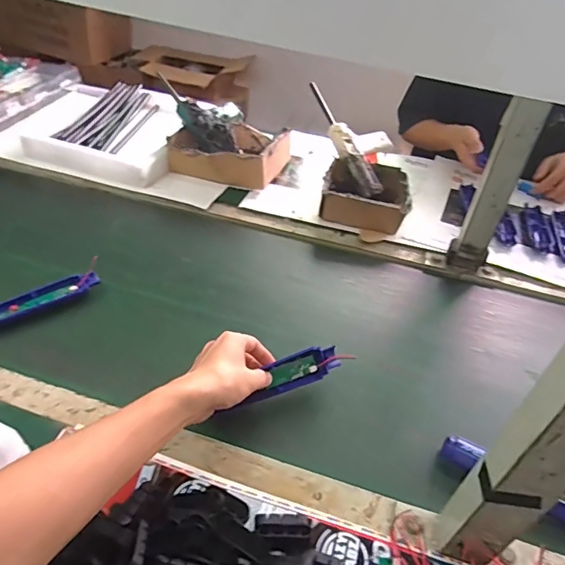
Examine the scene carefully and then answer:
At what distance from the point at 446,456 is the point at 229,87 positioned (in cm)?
237.6

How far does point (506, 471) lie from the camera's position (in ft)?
1.04

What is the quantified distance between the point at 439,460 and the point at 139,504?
1.030ft

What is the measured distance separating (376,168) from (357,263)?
236 mm

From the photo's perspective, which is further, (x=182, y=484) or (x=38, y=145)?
(x=38, y=145)

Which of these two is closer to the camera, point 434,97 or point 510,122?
point 510,122

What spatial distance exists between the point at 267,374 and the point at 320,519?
0.16 metres

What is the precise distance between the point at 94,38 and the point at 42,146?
1.62 m

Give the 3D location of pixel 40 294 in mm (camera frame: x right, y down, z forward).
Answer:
(-332, 16, 618)

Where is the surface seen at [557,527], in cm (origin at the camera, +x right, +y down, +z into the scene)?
(28.0, 25.0, 45.9)

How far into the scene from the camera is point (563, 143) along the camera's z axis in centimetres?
105.5

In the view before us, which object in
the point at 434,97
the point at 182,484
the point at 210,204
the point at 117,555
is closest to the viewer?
the point at 117,555

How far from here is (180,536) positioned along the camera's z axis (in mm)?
378

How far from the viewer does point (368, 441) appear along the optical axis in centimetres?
51.4

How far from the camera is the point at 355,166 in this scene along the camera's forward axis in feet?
2.78

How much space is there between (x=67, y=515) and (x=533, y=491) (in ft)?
1.04

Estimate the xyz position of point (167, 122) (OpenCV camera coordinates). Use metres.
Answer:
(-0.273, -0.381, 1.072)

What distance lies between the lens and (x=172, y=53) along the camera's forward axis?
2562 millimetres

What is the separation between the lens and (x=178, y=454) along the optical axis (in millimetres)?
466

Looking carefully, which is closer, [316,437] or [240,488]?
[240,488]

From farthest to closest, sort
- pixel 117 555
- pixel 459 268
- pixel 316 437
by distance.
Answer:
pixel 459 268 > pixel 316 437 > pixel 117 555

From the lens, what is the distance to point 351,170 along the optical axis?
849 millimetres

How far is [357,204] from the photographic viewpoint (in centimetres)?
79.0
